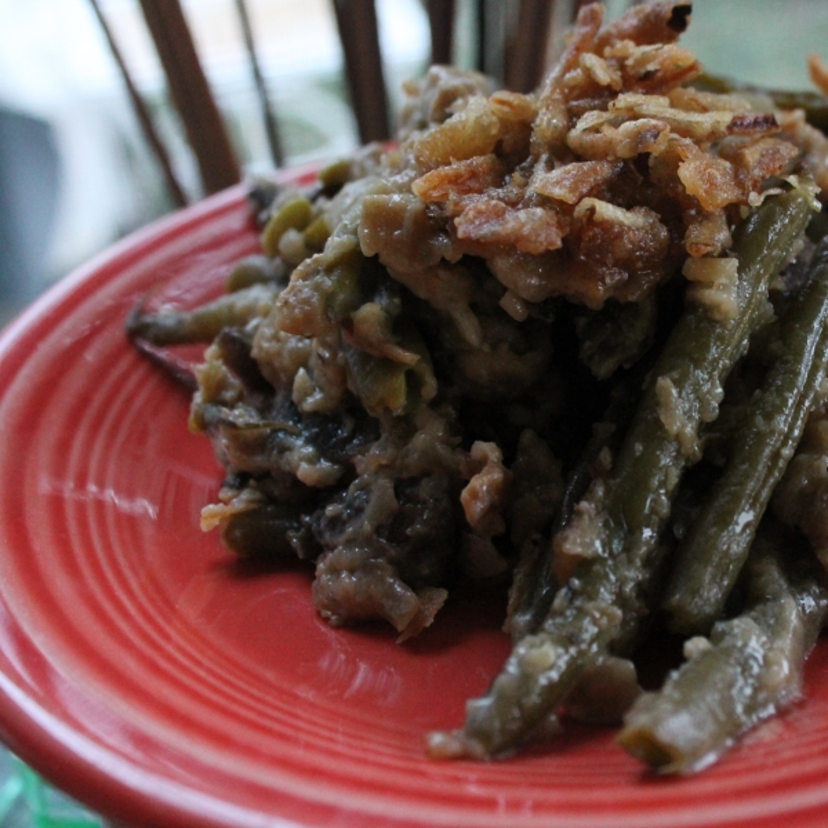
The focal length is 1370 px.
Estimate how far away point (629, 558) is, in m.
0.170
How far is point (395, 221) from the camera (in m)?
0.183
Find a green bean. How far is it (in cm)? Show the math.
Position in the image: (634, 501)
Edge pixels: (497, 754), (795, 191)
Span in the image = √((795 − 497)² + (754 − 191)²) = 637 px
Physical span ≈ 8.0 cm
Distance = focal length × physical span ÷ span in the image = 1370 × 8.0 ÷ 637 = 17.2 cm
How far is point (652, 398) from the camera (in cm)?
17.7
